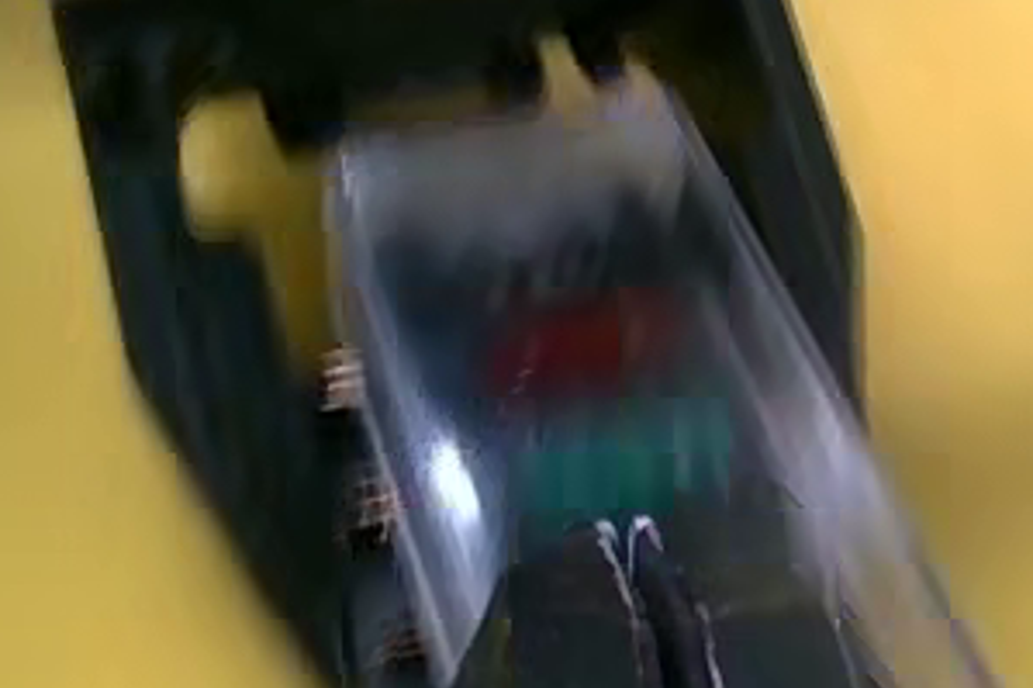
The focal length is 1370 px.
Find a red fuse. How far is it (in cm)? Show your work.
Position in the image: (589, 347)
Endpoints: (489, 379), (681, 320)
Span in pixels = √((681 − 489)² + (379 − 320)²) = 201 px
Actual span ≈ 1.9 cm
Distance from the camera = focal length × actual span ÷ span in pixels = 1370 × 1.9 ÷ 201 = 13.0 cm
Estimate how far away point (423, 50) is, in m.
0.151
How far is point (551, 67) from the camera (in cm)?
16.7
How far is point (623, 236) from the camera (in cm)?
13.5
